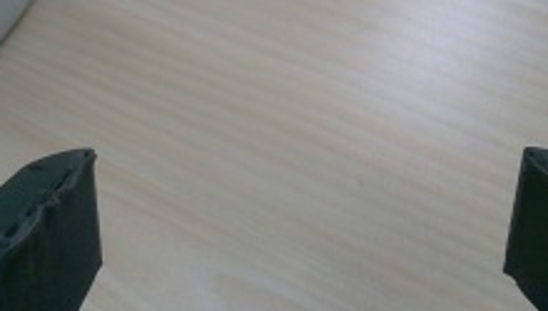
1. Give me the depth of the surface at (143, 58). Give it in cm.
26.2
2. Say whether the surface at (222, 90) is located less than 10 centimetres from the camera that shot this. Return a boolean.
false
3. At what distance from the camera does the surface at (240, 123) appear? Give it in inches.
9.5
